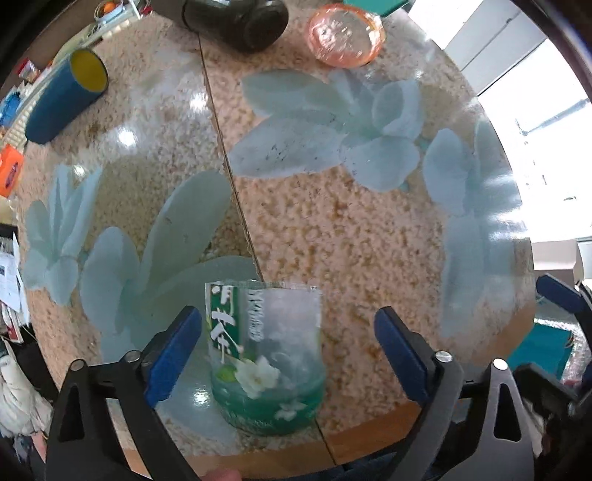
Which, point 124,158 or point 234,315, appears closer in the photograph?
point 234,315

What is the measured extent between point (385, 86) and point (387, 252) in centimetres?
15.8

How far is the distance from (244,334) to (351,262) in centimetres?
9.5

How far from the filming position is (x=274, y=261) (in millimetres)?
150

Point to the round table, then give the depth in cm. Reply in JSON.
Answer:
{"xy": [333, 241], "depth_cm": 15.3}

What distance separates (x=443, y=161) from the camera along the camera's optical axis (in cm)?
16.3

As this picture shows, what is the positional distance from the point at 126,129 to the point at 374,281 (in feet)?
0.82

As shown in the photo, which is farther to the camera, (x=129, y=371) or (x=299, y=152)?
(x=299, y=152)

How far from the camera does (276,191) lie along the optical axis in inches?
5.99

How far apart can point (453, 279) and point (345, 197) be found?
120mm

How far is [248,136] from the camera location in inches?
6.03

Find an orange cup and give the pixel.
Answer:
(343, 35)

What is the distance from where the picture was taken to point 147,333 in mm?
141

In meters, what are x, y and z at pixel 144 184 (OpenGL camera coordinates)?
(-0.115, 0.048, -0.146)

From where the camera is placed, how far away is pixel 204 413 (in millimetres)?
140

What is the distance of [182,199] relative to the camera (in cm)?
14.8

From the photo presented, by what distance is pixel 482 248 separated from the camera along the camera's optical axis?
16.2 cm

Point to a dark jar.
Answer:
[236, 22]

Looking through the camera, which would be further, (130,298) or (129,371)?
(130,298)

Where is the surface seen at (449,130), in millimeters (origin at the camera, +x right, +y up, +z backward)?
(161, 118, -167)
